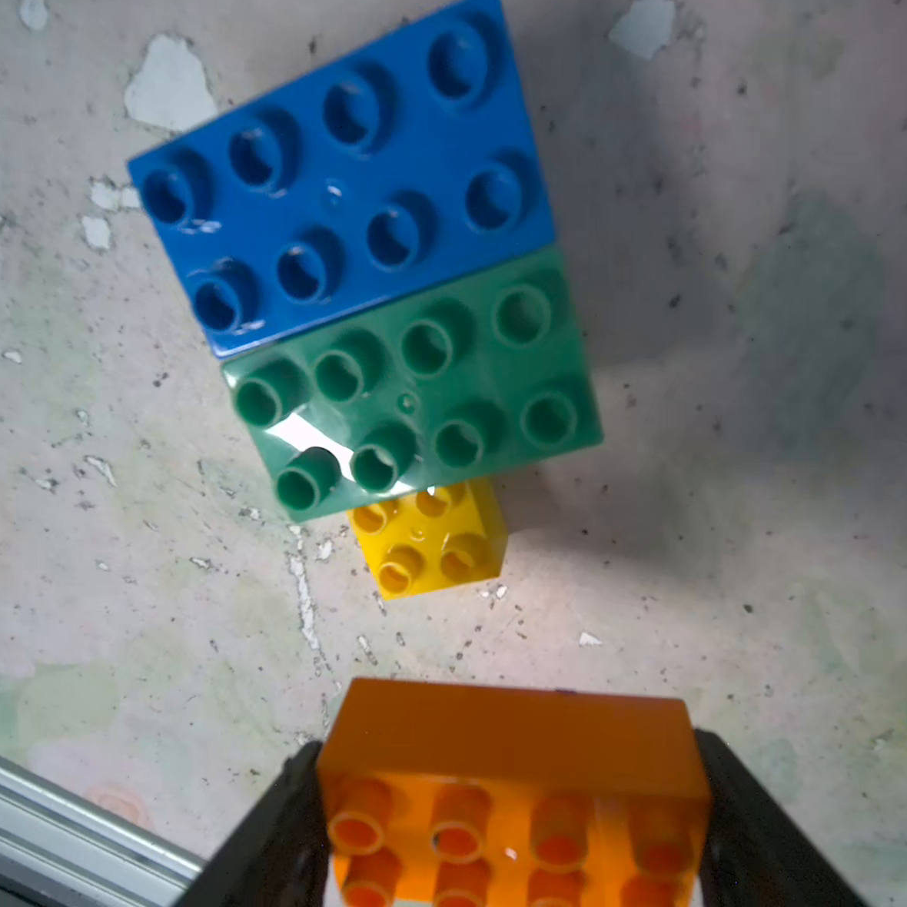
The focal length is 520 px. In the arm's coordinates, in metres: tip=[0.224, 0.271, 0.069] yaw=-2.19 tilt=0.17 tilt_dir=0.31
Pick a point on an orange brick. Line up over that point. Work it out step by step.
Orange brick: pixel (503, 728)
Spot straight below the gripper: (500, 757)
Gap right in the picture ≈ 0.000 m
Gap up in the picture ≈ 0.011 m
Picture right, in the arm's axes = (cos(yaw), sin(yaw)) = (cos(-2.19), sin(-2.19)) = (-0.580, -0.814)
Picture up, in the arm's axes = (-sin(yaw), cos(yaw)) = (0.814, -0.580)
Move = gap right · picture right + gap up · picture up = 0.000 · (-0.580, -0.814) + 0.011 · (0.814, -0.580) = (0.009, -0.006) m
Target = tip + move = (0.224, 0.271) + (0.009, -0.006) = (0.233, 0.265) m
Length of the move = √(0.009² + (-0.006)²) = 0.011 m
Lined up to begin with (within 0.02 m)? 0.011 < 0.02, so yes
